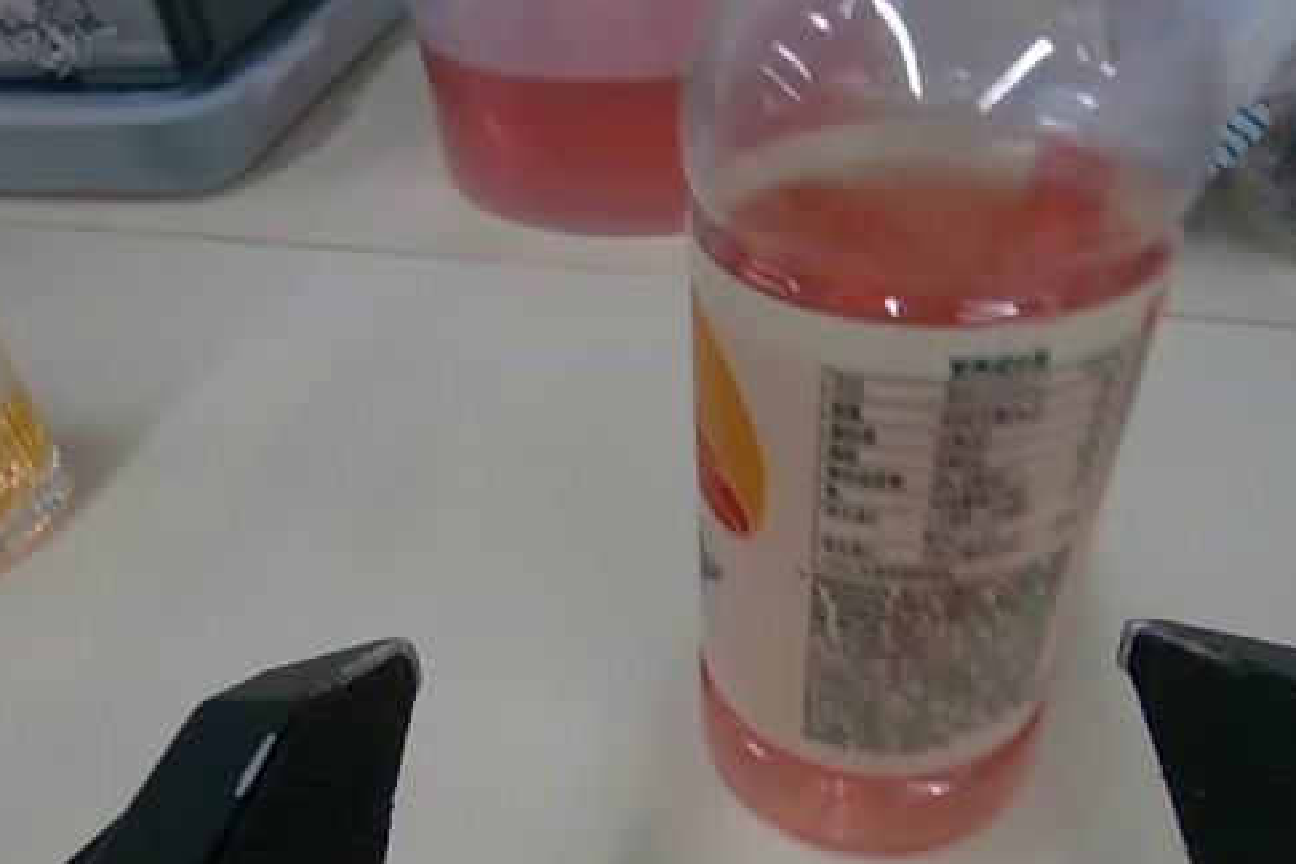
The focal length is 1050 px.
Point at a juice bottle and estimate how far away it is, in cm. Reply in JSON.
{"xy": [889, 673], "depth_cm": 15.2}
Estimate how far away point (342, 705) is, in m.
0.083
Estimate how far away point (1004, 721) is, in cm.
16.1
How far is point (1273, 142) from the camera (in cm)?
29.5
